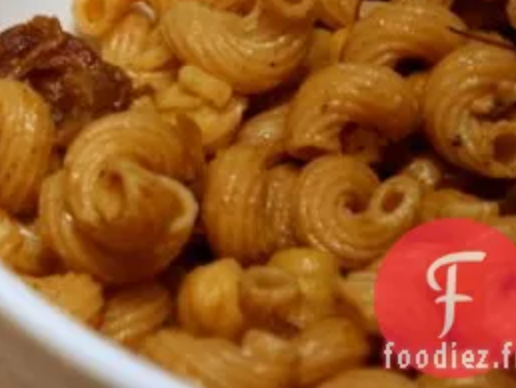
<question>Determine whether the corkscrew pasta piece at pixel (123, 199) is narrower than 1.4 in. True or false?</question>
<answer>true</answer>
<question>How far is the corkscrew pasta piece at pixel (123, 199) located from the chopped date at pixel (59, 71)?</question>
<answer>approx 4.8 cm</answer>
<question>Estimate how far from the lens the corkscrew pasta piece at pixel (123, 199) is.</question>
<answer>I'd say 35.4 cm.</answer>
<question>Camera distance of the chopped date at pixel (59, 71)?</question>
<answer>It's roughly 39.8 cm from the lens.</answer>
